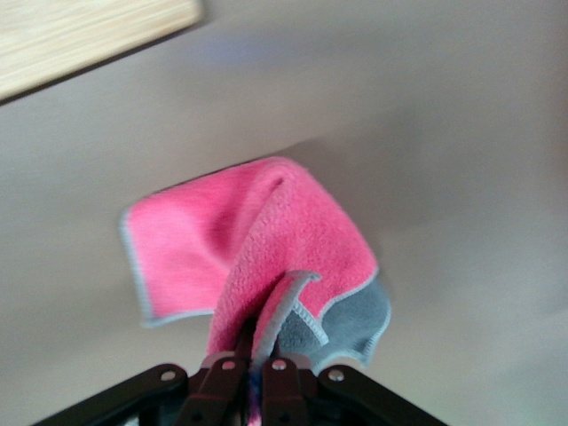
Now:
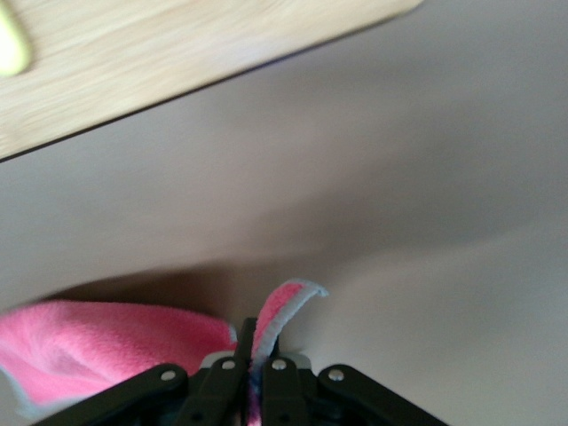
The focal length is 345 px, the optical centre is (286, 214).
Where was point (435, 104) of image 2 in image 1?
[235, 123]
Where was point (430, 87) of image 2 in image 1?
[226, 106]
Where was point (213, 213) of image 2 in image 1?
[17, 247]
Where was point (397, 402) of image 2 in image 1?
on the gripper
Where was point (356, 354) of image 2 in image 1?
hidden
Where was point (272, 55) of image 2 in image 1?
[28, 82]
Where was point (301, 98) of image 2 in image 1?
[84, 124]
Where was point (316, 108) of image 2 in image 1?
[105, 134]
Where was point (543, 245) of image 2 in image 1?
[377, 250]
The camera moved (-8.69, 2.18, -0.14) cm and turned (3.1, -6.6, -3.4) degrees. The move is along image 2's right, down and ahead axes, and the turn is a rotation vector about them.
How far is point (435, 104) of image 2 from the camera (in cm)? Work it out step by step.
Match in image 1: (235, 123)
Lens distortion: small
Corrected for the turn = (235, 123) rotated by (-3.1, 6.6, 3.4) degrees = (280, 142)
Parallax in x = 280 - 435 = -155 px
Pixels from centre = 280 - 286 = -6 px
Depth = (focal length · move right - pixels from centre · move ahead) / parallax = (345 · (-8.69) - (-6) · (-0.14)) / (-155) = (-2998.05 - 0.84) / (-155) = -2998.89 / (-155) = 19.3 cm
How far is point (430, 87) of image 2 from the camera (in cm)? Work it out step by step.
Match in image 1: (226, 106)
Lens distortion: small
Corrected for the turn = (226, 106) rotated by (-3.1, 6.6, 3.4) degrees = (273, 125)
Parallax in x = 273 - 430 = -157 px
Pixels from centre = 273 - 286 = -13 px
Depth = (focal length · move right - pixels from centre · move ahead) / parallax = (345 · (-8.69) - (-13) · (-0.14)) / (-157) = (-2998.05 - 1.82) / (-157) = -2999.87 / (-157) = 19.1 cm
